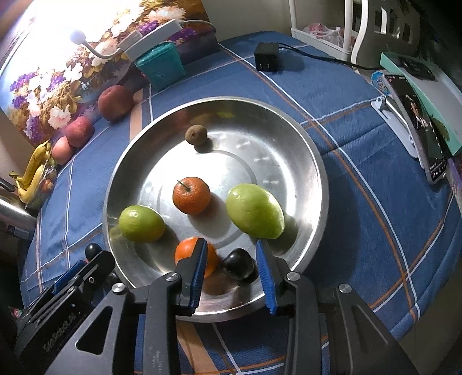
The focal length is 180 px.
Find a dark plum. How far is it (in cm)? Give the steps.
Location: (238, 264)
Edge pixels: (230, 274), (250, 255)
Apparent size = sqrt((250 - 230)**2 + (274 - 255)**2) = 28 px
Actual size ~ 2.2 cm
Distance from the camera = focal length * actual size / apparent size = 180 * 2.2 / 28 = 14.1 cm
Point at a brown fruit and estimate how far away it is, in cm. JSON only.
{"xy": [196, 135], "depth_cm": 19.2}
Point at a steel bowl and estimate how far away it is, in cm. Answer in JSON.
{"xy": [324, 185], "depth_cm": 12.8}
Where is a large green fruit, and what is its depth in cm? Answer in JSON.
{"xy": [254, 212], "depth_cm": 13.0}
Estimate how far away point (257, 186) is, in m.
0.144
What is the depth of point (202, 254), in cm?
10.0
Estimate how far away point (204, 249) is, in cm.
10.7
